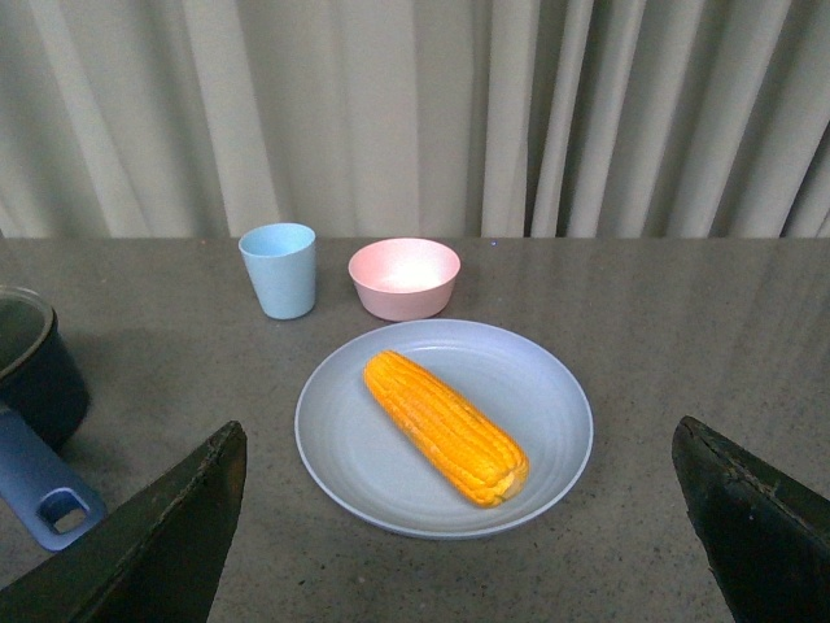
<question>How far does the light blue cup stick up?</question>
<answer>8.1 cm</answer>
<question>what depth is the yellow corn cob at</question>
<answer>33.5 cm</answer>
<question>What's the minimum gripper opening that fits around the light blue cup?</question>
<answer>6.4 cm</answer>
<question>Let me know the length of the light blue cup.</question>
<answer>10.1 cm</answer>
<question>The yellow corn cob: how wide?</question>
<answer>4.8 cm</answer>
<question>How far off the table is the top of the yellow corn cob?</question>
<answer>5.0 cm</answer>
